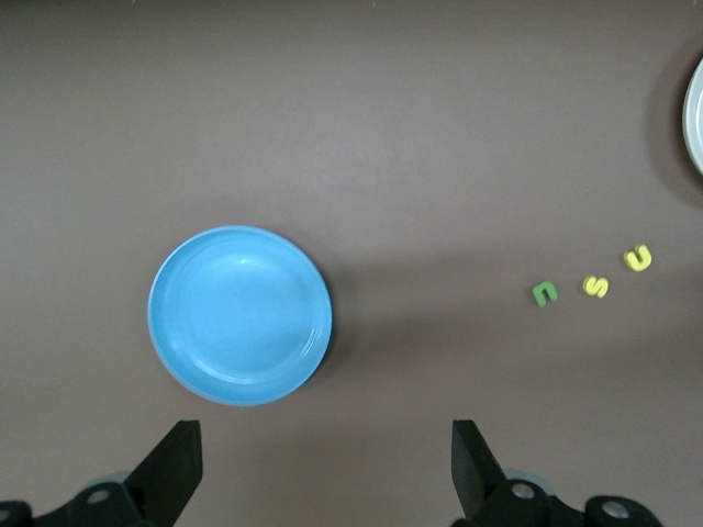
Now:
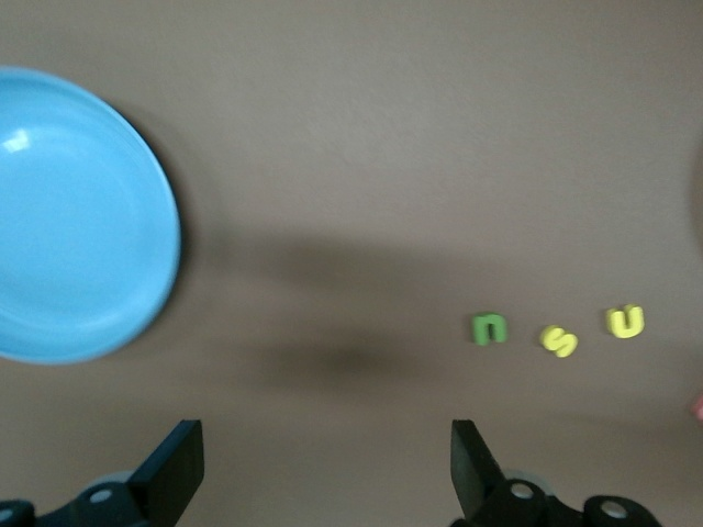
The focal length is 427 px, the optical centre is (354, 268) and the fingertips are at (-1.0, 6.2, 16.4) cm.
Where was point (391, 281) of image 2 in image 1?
[467, 279]
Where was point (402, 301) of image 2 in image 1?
[479, 291]
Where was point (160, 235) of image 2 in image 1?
[314, 287]
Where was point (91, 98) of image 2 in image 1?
[253, 229]
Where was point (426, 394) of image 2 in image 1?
[515, 353]
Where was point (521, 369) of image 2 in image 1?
[576, 314]
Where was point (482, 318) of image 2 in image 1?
[537, 287]
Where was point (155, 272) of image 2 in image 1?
[318, 311]
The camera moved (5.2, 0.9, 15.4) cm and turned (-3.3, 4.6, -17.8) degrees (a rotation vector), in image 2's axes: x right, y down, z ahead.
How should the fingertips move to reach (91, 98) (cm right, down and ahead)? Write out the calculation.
Same point in image 1: (253, 229)
Lens distortion: small
Corrected for the turn = (253, 229) rotated by (3.3, -4.6, 17.8) degrees = (237, 168)
Parallax in x = 237 - 91 = 146 px
Pixels from centre = 237 - 354 = -117 px
Depth = (focal length * move right - pixels from centre * move ahead) / parallax = (427 * 5.2 - (-117) * 15.4) / 146 = (2220.4 - (-1801.8)) / 146 = 4022.2 / 146 = 27.5 cm
Right of the camera: about -17.2 cm
Down from the camera: about -11.1 cm
From the fingertips = (right, down, depth) - fingertips = (-17.2, -11.1, 27.5) - (-1.0, 6.2, 16.4) = (-16.2, -17.3, 11.1) cm
If I closed now, would that point be between the fingertips? no
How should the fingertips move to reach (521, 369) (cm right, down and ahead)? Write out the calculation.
Same point in image 1: (576, 314)
Lens distortion: small
Corrected for the turn = (576, 314) rotated by (3.3, -4.6, 17.8) degrees = (513, 346)
Parallax in y = 346 - 369 = -23 px
Pixels from centre = 346 - 268 = 78 px
Depth = (focal length * move down - pixels from centre * move ahead) / parallax = (427 * 0.9 - 78 * 15.4) / (-23) = (384.3 - 1201.2) / (-23) = -816.9 / (-23) = 35.5 cm
Right of the camera = (x - centre x) * depth / focal length = (521 - 354) * 35.5 / 427 = 13.9 cm
Down from the camera = (y - centre y) * depth / focal length = (369 - 268) * 35.5 / 427 = 8.4 cm
From the fingertips = (right, down, depth) - fingertips = (13.9, 8.4, 35.5) - (-1.0, 6.2, 16.4) = (14.9, 2.2, 19.1) cm
If I closed now, would that point be between the fingertips? no
